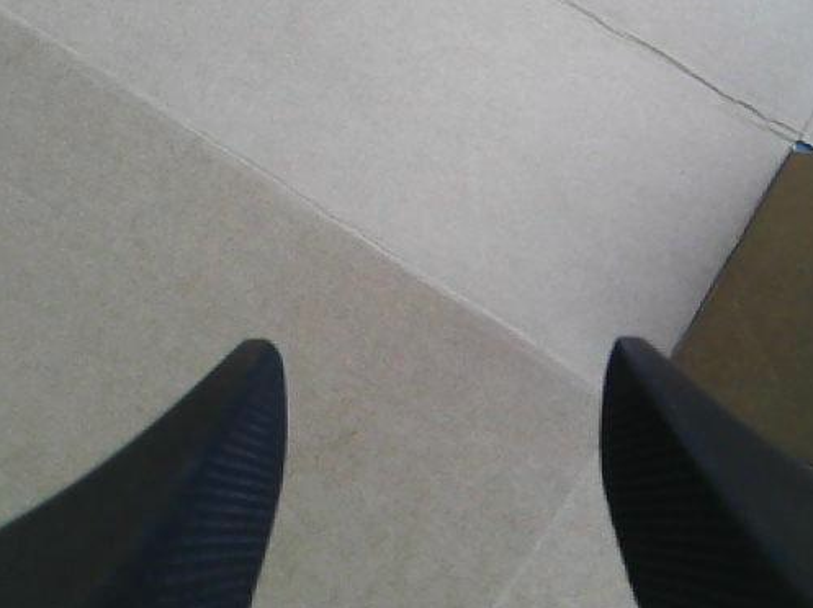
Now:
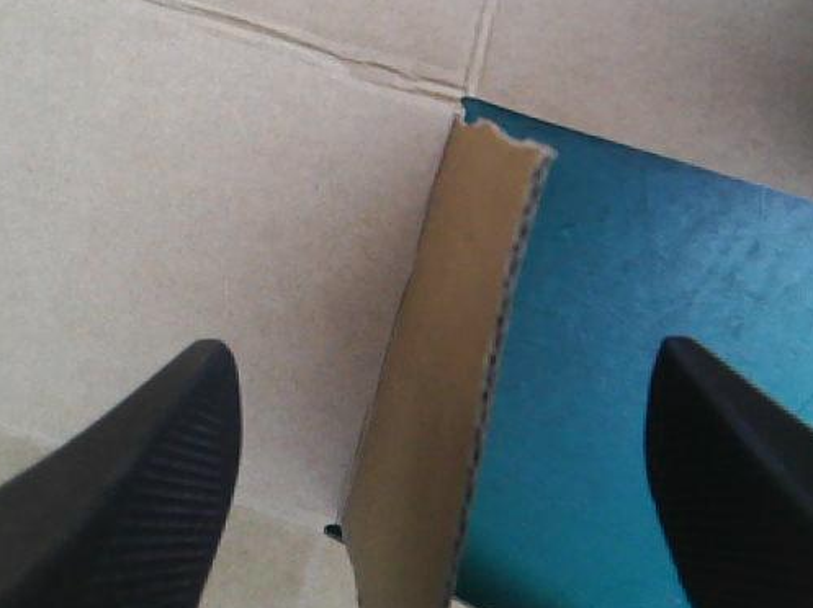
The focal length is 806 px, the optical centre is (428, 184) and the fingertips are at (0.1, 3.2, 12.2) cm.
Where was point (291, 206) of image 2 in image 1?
[662, 180]
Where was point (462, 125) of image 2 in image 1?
[803, 154]
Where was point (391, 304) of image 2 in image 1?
[716, 264]
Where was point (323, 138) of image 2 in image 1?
[695, 140]
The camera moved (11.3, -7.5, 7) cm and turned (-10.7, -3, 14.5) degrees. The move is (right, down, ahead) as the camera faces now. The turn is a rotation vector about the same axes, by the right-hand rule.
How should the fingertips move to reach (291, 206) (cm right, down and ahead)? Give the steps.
Match in image 1: (662, 180)
Lens distortion: small
With the camera's turn undone = (662, 180) rotated by (10.7, 3, -14.5) degrees = (687, -39)
Parallax in x = 687 - 291 = 396 px
Pixels from centre = 687 - 428 = 259 px
Depth = (focal length * move right - pixels from centre * move ahead) / parallax = (806 * 11.3 - 259 * 7) / 396 = (9107.8 - 1813) / 396 = 7294.8 / 396 = 18.4 cm
Right of the camera = (x - centre x) * depth / focal length = (291 - 428) * 18.4 / 806 = -3.1 cm
Down from the camera = (y - centre y) * depth / focal length = (206 - 184) * 18.4 / 806 = 0.5 cm
Offset = (right, down, depth) - fingertips = (-3.1, 0.5, 18.4) - (0.1, 3.2, 12.2) = (-3.2, -2.7, 6.2) cm
Between the fingers? no
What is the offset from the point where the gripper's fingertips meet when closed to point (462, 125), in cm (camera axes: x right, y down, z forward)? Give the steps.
Match in image 1: (803, 154)
Lens distortion: small
With the camera's turn undone = (803, 154) rotated by (10.7, 3, -14.5) degrees = (830, -107)
Parallax in x = 830 - 462 = 368 px
Pixels from centre = 830 - 428 = 402 px
Depth = (focal length * move right - pixels from centre * move ahead) / parallax = (806 * 11.3 - 402 * 7) / 368 = (9107.8 - 2814) / 368 = 6293.8 / 368 = 17.1 cm
Right of the camera = (x - centre x) * depth / focal length = (462 - 428) * 17.1 / 806 = 0.7 cm
Down from the camera = (y - centre y) * depth / focal length = (125 - 184) * 17.1 / 806 = -1.3 cm
Offset = (right, down, depth) - fingertips = (0.7, -1.3, 17.1) - (0.1, 3.2, 12.2) = (0.6, -4.5, 4.9) cm
Between the fingers? no
